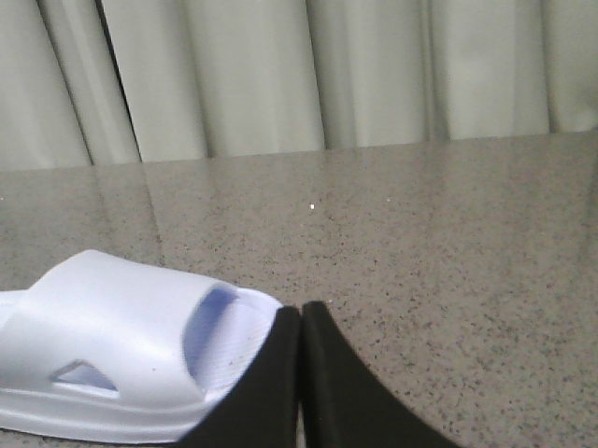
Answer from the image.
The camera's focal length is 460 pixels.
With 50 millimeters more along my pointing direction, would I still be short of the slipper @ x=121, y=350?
yes

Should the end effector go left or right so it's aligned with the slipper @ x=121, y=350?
left

